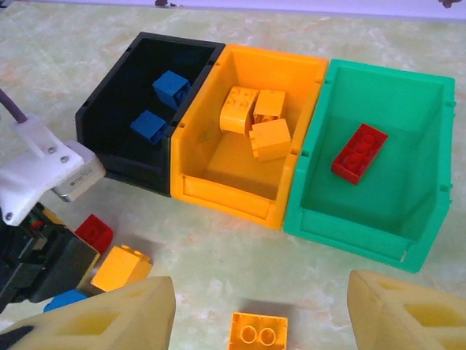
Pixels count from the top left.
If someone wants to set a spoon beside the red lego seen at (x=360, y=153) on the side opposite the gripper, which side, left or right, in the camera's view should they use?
right
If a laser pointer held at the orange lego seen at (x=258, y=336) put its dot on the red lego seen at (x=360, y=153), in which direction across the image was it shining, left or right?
right
